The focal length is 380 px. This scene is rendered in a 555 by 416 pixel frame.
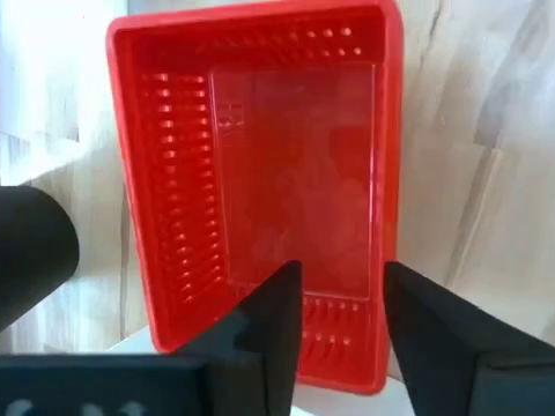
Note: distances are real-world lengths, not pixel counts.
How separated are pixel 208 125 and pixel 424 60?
0.121 meters

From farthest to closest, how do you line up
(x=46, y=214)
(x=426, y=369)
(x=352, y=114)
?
(x=46, y=214) > (x=352, y=114) > (x=426, y=369)

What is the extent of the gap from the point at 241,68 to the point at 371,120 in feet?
0.243

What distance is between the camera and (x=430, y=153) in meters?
0.191

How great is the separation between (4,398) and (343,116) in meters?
0.181

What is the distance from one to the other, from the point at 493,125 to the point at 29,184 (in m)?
0.324

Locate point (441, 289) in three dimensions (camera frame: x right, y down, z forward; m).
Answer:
(0.037, 0.019, 0.082)

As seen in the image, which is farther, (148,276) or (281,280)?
(148,276)

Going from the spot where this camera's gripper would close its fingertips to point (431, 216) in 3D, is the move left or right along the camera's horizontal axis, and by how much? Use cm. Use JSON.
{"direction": "right", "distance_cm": 6.5}

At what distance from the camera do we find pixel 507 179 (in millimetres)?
180

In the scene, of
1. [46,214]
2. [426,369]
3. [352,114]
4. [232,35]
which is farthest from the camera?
[46,214]

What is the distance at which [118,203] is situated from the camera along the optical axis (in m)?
0.277

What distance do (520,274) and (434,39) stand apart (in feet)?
0.427

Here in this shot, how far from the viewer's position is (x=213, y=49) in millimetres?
171

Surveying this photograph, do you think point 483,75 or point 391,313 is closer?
point 391,313

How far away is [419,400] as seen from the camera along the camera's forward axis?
0.077 m

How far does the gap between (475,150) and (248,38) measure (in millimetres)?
122

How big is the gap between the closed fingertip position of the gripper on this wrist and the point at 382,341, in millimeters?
69

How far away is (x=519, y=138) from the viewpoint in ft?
0.569

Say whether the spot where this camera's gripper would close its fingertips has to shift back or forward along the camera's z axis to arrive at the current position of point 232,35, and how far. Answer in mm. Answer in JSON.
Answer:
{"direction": "forward", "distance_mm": 44}

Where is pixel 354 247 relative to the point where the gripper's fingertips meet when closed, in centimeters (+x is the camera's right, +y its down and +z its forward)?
(2.5, 0.3, 10.4)

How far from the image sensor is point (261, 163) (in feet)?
0.723

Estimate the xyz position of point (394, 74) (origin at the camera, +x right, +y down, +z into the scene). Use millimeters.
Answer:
(40, -46, 126)

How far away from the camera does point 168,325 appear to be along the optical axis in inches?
7.69

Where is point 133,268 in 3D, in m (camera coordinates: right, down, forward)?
(-0.107, 0.045, 0.289)

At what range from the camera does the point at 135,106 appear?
171 mm

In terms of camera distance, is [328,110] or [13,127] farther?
[13,127]
